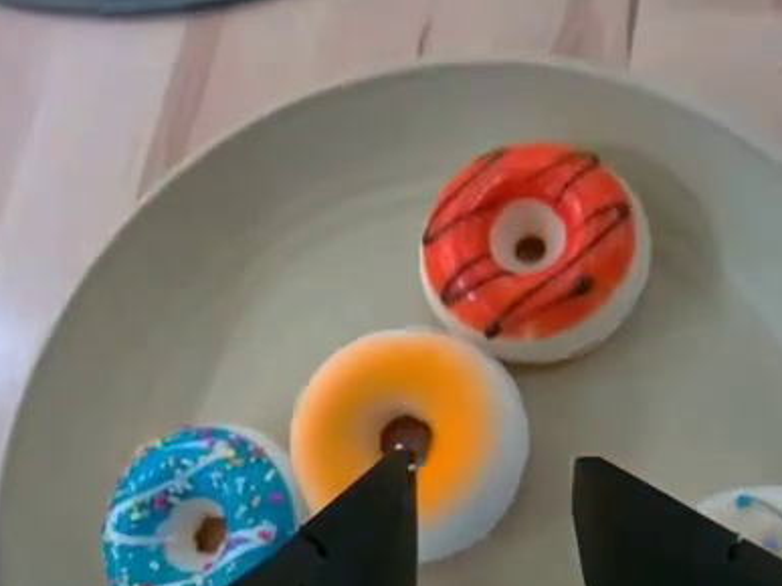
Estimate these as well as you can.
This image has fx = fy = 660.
Question: OK, so which way does the blue donut at (201, 518) need to be slid to line up with the gripper, left or right in this view?
Answer: right

Question: Using the red donut at (532, 245) as the anchor, say whether the blue donut at (201, 518) is right or left of it in the image.
Answer: left

Question: Would 47 millimetres of travel straight ahead put the fingertips short of the red donut at (532, 245)? Reply YES or NO.
Answer: YES

Question: To get the red donut at (532, 245) to the blue donut at (201, 518), which way does it have to go in the frame: down or up?
Answer: down

